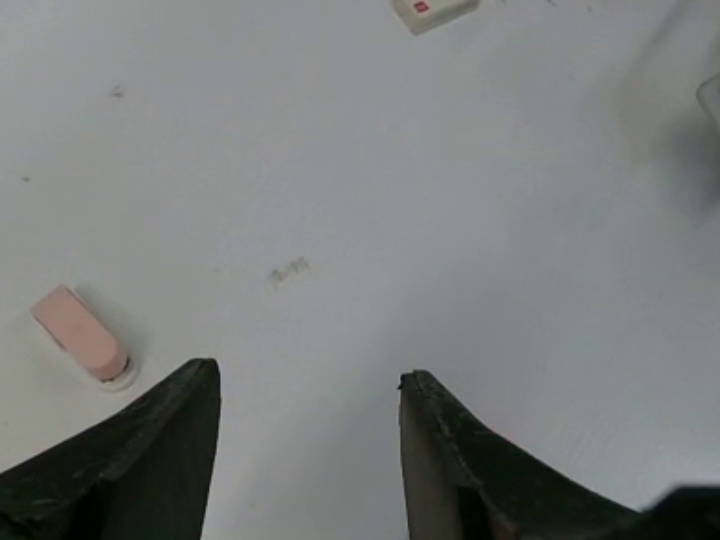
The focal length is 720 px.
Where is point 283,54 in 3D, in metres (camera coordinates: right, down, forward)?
(-0.052, -0.147, 0.496)

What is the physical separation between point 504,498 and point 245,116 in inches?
16.66

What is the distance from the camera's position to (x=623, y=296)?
0.45 m

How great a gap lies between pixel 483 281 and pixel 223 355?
0.16 metres

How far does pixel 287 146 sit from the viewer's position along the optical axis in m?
0.47

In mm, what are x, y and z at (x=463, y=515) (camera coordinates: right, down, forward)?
(11, 26, 75)

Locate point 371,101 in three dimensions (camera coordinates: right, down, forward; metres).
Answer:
(0.008, -0.112, 0.487)

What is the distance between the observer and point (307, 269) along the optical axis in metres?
0.43

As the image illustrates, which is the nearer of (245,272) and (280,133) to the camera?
(245,272)

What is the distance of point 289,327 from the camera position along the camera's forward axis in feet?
1.38

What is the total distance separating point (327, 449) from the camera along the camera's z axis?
39.5 cm

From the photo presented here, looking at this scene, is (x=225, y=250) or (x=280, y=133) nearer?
(x=225, y=250)

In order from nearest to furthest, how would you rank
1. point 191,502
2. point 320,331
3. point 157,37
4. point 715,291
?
point 191,502, point 320,331, point 715,291, point 157,37

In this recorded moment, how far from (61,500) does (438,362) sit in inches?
13.92

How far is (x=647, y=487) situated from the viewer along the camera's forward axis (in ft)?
1.32

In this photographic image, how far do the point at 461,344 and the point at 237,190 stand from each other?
16.7 centimetres

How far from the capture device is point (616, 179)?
0.48 m

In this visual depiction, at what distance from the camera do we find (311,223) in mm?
448

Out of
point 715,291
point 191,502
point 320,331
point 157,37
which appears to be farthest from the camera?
point 157,37

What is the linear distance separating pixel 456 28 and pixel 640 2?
0.468 ft

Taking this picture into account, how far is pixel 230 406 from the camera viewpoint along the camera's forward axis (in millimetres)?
398

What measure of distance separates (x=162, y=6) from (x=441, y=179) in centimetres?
22.9

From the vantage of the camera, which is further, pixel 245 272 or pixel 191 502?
pixel 245 272
